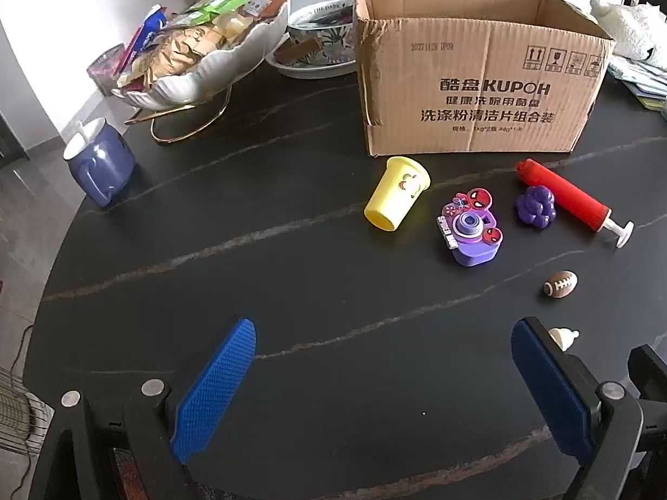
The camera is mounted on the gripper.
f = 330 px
(1) Looking at the yellow cup and the cardboard box at pixel (463, 63), which would measure shorter in length if you took a ruler to it?
Solution: the yellow cup
(2) To get the yellow cup to the small brown football, which way does it have to go in the frame: down or up?
Solution: down
(3) Which way along the image's horizontal axis does the small brown football need to go to meet the yellow cup? Reply with left or right.
Solution: left
(4) Down or up in the picture: which way must the yellow cup go to end up at the cardboard box at pixel (463, 63)?
Solution: up
